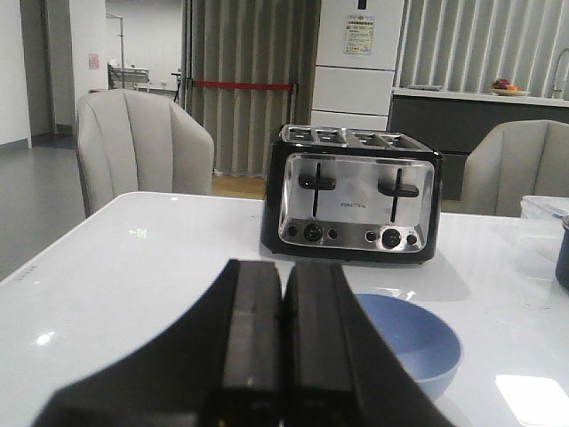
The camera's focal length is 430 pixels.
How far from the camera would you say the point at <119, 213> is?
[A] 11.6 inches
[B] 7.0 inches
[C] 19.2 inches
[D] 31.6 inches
D
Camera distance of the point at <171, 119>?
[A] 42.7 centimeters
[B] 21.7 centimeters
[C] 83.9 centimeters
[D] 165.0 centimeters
D
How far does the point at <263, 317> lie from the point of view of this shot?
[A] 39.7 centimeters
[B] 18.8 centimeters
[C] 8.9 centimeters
C
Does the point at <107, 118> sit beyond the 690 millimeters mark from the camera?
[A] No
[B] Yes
B
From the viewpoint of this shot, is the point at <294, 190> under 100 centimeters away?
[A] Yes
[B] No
A
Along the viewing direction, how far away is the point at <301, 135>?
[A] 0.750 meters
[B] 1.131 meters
A
